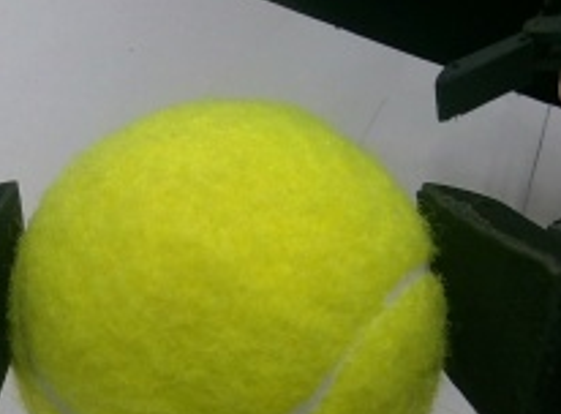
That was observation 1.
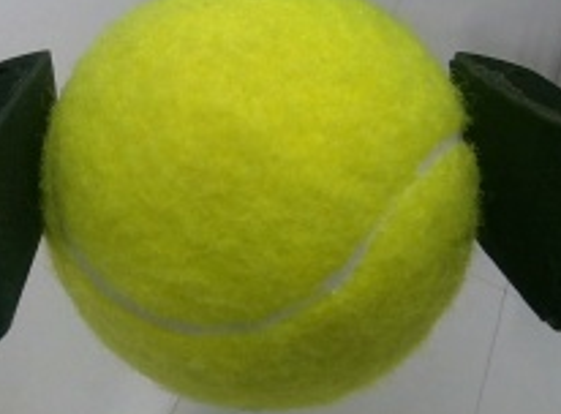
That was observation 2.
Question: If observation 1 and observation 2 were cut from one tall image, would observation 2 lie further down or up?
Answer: down

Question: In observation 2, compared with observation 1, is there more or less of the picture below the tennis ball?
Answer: more

